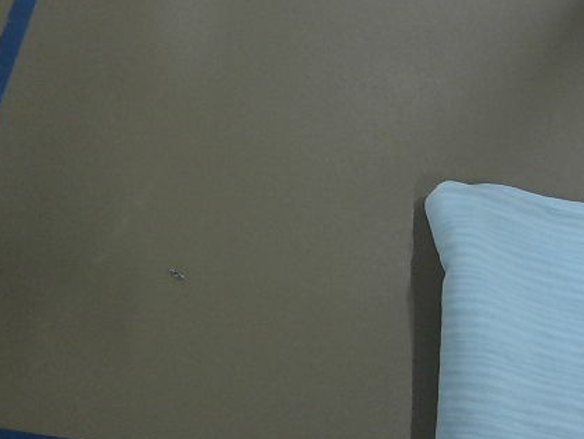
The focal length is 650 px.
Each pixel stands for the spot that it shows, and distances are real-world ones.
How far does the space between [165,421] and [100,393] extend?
0.03 meters

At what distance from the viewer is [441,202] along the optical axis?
35.1 cm

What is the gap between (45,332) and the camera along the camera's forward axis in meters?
0.27

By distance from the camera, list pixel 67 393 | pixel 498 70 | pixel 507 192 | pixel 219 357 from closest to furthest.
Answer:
pixel 67 393 < pixel 219 357 < pixel 507 192 < pixel 498 70

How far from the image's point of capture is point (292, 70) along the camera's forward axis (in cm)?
35.3

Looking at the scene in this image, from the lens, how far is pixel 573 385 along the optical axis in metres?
0.34

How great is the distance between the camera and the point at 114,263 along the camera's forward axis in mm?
288

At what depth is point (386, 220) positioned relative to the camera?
1.111 feet

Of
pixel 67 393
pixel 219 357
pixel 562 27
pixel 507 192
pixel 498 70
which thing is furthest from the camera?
pixel 562 27

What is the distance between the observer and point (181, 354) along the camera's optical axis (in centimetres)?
28.3

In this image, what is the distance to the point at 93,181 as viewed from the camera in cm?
29.8

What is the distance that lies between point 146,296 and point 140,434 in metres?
0.06

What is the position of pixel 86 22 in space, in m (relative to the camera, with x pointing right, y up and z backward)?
(-0.104, 0.099, -0.325)

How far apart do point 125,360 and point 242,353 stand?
51 millimetres

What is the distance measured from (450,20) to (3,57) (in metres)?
0.26

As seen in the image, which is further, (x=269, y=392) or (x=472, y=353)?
(x=472, y=353)

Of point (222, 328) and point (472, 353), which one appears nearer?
point (222, 328)

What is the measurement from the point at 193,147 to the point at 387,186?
105 mm

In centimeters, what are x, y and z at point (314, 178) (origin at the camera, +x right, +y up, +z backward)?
(1.1, 2.1, -33.4)

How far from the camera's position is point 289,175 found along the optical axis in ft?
1.08

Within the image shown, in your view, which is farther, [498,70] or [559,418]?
[498,70]

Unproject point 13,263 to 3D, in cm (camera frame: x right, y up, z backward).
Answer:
(-12.0, -1.9, -27.5)

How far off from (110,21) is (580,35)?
30.2 cm
